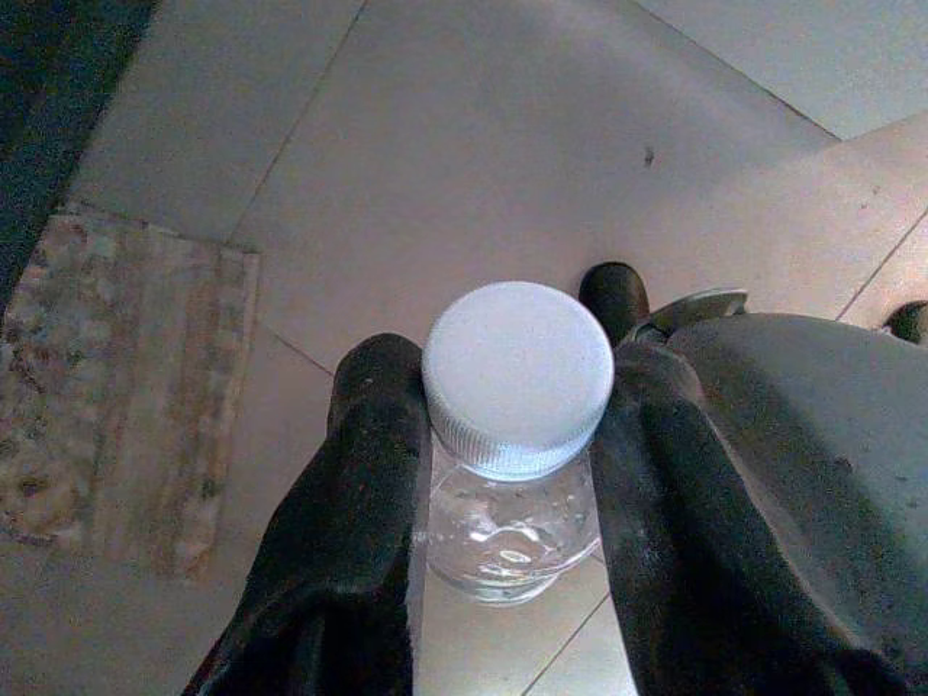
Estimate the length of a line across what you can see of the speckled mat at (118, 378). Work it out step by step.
True size ≈ 43.6 cm
Endpoints: (86, 555), (147, 224)
Size in the image = √((147 − 86)² + (555 − 224)²) = 337 px
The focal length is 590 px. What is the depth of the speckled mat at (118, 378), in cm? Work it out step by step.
Distance = focal length × true size / size in the image = 590 × 43.6 / 337 = 76.3 cm
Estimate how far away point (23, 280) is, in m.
0.715
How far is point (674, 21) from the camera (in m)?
0.582
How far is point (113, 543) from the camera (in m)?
0.754
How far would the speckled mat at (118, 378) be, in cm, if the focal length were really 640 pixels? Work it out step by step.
Distance = focal length × true size / size in the image = 640 × 43.6 / 337 = 82.8 cm
